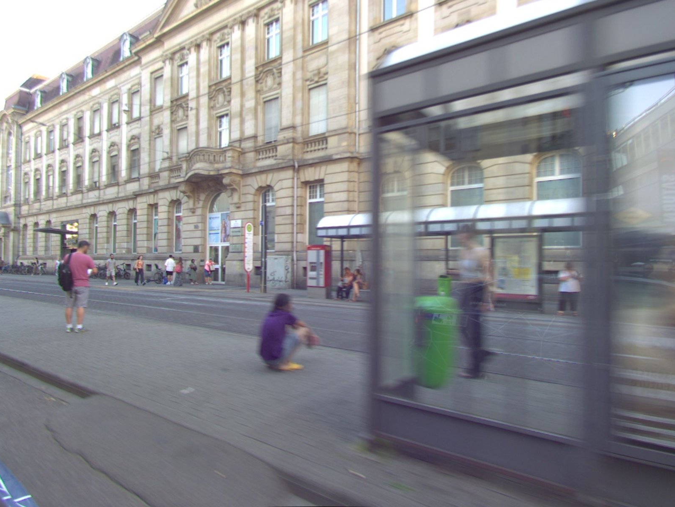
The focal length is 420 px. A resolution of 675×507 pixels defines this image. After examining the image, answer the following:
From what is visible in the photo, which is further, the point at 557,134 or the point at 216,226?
the point at 216,226

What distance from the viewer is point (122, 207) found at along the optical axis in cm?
3366

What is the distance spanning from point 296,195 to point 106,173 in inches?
889

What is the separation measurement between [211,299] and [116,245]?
22342mm

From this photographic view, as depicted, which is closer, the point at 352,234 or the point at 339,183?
the point at 352,234

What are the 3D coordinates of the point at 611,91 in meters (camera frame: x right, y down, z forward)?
(1.35, -0.77, 2.13)

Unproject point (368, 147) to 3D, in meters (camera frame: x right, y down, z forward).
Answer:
(0.21, -0.70, 2.89)

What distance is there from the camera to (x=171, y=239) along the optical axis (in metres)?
28.6

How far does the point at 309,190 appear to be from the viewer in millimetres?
21987

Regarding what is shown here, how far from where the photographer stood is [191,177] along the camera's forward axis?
24625 mm

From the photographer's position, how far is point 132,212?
1316 inches

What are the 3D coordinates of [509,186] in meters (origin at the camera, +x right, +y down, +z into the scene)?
(6.58, -2.49, 16.38)

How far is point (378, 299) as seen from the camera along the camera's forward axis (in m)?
13.9

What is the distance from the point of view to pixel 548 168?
16.1 metres

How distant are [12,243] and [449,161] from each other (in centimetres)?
5115

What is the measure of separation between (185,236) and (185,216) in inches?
50.0

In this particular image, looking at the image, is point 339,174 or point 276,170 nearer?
point 339,174

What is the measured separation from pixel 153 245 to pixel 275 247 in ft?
43.6

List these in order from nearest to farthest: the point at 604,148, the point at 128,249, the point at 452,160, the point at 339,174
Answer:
the point at 604,148 → the point at 452,160 → the point at 339,174 → the point at 128,249

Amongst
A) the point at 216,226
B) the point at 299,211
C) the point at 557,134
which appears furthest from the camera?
the point at 216,226

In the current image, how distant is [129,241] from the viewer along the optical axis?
33.5m

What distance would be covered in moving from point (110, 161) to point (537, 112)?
130 ft

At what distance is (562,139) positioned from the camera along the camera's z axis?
369 centimetres
